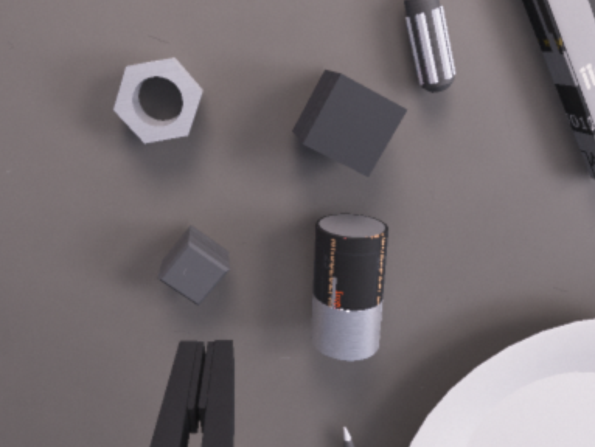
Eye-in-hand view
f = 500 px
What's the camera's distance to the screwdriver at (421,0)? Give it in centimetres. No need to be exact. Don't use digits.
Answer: Twenty-one centimetres.
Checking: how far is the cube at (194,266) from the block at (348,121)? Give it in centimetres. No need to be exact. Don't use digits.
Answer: Nine centimetres.
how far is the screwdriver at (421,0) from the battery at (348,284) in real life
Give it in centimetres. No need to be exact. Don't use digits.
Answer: Twelve centimetres.
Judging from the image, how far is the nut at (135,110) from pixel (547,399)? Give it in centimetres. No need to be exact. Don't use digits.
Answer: Twenty-seven centimetres.
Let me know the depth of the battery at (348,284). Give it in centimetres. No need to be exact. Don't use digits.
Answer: Twenty-three centimetres.
